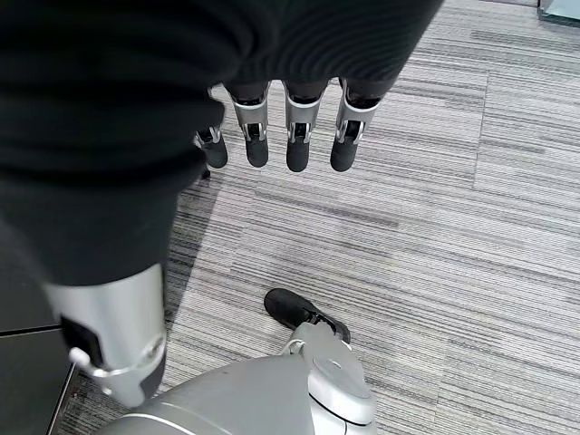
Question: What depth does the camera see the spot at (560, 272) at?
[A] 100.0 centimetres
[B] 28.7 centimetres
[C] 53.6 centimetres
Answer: C

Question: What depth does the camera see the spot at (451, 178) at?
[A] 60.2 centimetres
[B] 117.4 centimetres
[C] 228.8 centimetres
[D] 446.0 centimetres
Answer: A

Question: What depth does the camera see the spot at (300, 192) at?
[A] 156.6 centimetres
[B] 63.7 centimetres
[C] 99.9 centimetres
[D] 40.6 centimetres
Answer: B

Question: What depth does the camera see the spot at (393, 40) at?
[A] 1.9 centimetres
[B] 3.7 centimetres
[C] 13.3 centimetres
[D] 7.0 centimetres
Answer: D

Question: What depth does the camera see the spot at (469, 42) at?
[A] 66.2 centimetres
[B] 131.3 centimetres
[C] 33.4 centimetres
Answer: A

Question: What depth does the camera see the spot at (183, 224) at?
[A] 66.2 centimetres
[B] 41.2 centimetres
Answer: A

